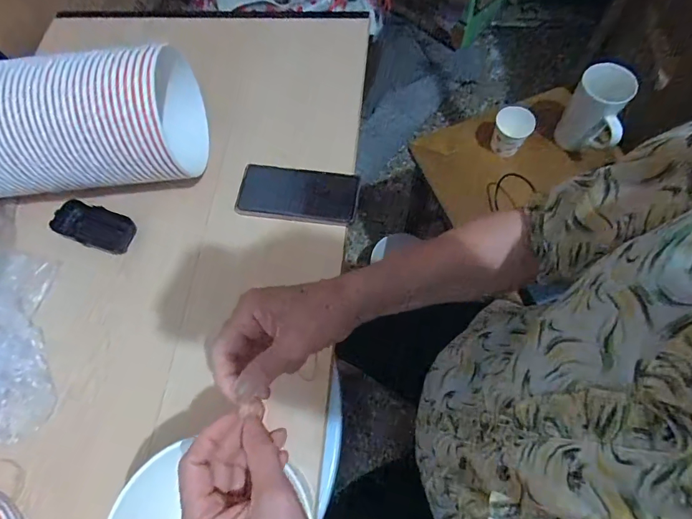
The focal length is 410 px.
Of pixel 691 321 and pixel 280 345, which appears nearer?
pixel 691 321

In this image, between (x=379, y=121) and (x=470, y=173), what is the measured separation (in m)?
0.54

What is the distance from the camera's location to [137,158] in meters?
0.58

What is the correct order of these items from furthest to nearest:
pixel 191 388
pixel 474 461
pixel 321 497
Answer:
1. pixel 191 388
2. pixel 321 497
3. pixel 474 461

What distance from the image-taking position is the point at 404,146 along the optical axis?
1377 mm

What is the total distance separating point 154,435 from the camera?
0.47 meters

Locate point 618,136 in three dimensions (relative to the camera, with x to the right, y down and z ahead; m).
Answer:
(0.508, -0.230, 0.769)

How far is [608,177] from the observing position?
31.7cm

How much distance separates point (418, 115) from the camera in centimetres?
137.0

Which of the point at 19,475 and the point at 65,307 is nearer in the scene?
the point at 19,475

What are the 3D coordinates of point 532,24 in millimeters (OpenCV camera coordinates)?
(755, -952, 1672)

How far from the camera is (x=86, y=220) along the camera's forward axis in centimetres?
56.4

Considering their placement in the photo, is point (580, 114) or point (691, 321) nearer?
point (691, 321)

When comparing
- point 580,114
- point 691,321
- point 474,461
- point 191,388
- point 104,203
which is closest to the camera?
point 691,321

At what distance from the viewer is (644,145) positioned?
0.28 metres

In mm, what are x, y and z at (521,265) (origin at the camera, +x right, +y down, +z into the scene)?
(167, 6, 392)

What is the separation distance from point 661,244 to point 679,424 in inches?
3.89

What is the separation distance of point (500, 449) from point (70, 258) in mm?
560

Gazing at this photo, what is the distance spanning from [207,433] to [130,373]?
0.31 metres

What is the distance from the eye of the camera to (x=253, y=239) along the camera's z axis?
56.2cm

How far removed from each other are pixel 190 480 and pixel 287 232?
1.112 feet

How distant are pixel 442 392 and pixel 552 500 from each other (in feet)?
0.67

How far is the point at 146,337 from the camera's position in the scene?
560 millimetres
